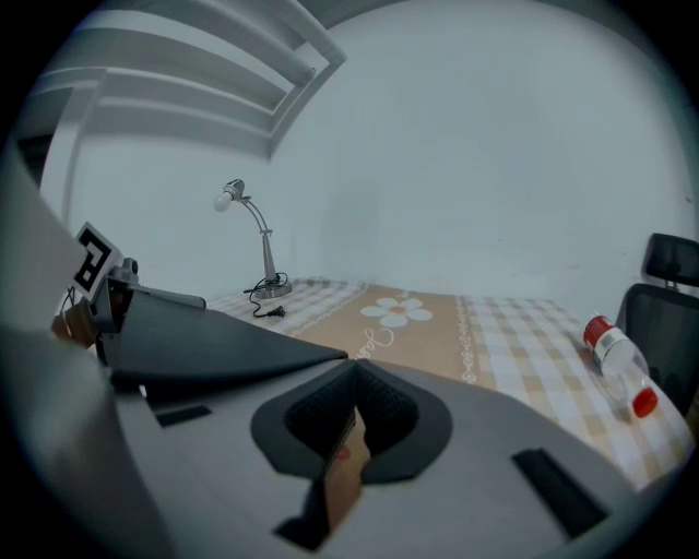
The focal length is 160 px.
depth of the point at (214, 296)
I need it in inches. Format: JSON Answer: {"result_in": 23.8}
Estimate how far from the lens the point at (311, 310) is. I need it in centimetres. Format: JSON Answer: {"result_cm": 44.5}
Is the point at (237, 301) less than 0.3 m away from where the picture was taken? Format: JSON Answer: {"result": false}
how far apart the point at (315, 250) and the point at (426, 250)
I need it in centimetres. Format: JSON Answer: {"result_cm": 46.8}
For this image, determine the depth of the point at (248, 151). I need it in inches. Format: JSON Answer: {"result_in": 25.8}
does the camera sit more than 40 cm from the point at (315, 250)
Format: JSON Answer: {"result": true}
